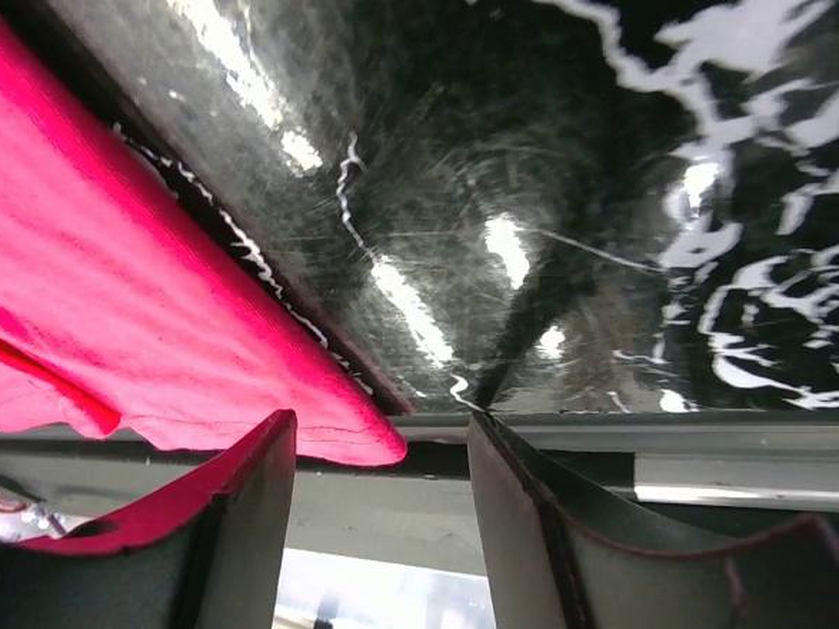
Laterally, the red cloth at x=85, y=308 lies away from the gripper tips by eight centimetres left.
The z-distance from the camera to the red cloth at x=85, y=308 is fourteen centimetres.
